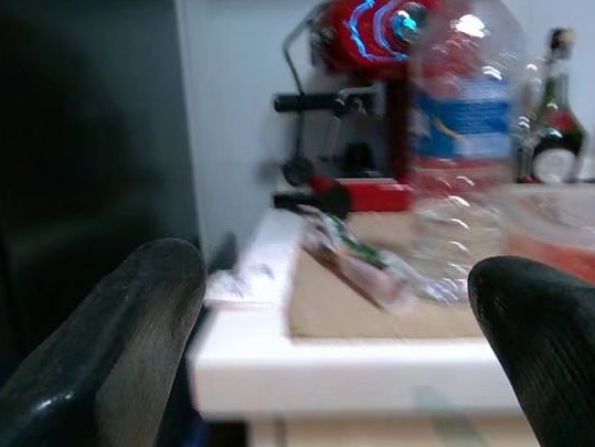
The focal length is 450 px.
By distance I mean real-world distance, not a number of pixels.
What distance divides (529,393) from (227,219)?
0.80 meters

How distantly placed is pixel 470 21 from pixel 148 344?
25.5cm

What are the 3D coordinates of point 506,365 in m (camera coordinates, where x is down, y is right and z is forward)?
(0.028, 0.041, 0.087)

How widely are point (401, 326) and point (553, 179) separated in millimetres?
515

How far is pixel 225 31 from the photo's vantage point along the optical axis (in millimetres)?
789

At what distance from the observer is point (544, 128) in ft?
2.16

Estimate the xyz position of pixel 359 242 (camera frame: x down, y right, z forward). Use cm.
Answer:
(1.6, 5.0, 36.5)

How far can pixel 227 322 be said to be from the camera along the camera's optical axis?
0.971ft

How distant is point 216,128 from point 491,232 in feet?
2.08

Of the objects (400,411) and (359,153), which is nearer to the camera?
(400,411)

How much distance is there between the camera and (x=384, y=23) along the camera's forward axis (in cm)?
55.3

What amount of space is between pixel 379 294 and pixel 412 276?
0.03 m

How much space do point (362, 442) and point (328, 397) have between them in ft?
0.12

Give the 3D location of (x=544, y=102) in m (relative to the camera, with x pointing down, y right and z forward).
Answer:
(-0.185, 0.377, 0.675)

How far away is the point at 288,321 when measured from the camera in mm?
294

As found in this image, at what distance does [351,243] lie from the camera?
1.202ft

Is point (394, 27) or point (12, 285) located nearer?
point (12, 285)

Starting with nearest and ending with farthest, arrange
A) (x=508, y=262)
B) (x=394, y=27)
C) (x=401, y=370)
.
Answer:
(x=508, y=262)
(x=401, y=370)
(x=394, y=27)

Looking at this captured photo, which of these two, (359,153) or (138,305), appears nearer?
(138,305)

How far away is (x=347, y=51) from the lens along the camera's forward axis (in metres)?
0.57

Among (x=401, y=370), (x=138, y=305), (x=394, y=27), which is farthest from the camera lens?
(x=394, y=27)

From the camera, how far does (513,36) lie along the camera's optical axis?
254 millimetres

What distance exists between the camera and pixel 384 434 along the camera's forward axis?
0.25 metres
